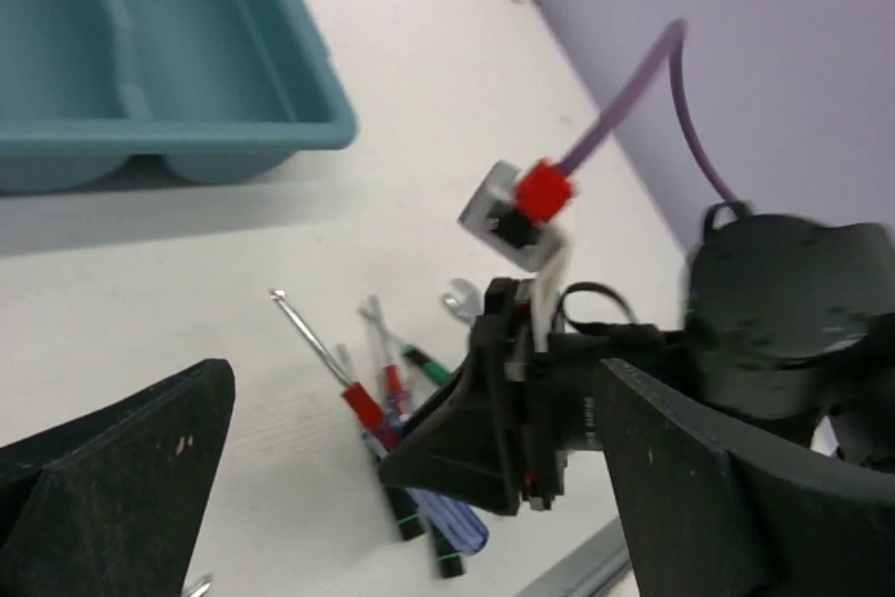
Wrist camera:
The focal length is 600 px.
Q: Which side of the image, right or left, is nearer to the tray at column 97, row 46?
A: left
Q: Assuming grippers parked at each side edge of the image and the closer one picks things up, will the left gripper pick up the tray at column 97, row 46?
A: yes
